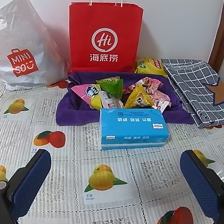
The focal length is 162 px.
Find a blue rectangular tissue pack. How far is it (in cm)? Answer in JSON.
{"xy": [132, 132], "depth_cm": 34.4}
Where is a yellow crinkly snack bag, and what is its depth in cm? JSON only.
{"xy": [148, 66], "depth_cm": 61.3}
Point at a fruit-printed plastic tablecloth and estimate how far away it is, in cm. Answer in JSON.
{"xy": [108, 186], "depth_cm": 29.8}
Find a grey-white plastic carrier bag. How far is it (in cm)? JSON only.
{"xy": [20, 49], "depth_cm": 40.4}
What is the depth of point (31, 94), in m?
0.493
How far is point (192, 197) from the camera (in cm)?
28.2
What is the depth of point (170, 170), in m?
0.338
